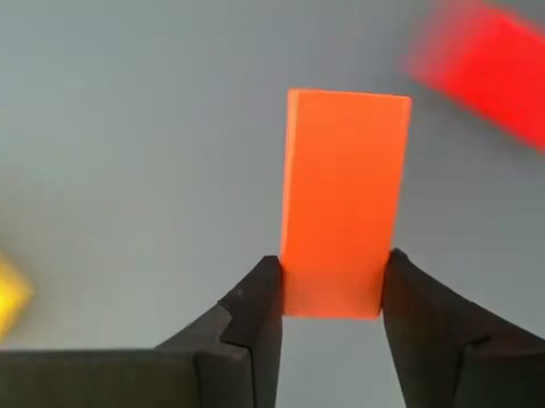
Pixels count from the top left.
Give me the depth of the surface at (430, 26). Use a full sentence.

Measured from the camera, the surface at (430, 26) is 0.142 m away.

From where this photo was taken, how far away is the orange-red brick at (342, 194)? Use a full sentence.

Relative to the camera, the orange-red brick at (342, 194) sits at a depth of 0.096 m.

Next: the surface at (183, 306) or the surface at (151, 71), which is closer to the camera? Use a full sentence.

Of the surface at (183, 306) and the surface at (151, 71), the lower depth value goes to the surface at (151, 71).

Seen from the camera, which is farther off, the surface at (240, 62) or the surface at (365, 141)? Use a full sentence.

Between the surface at (240, 62) and the surface at (365, 141), the one lying at greater depth is the surface at (240, 62).

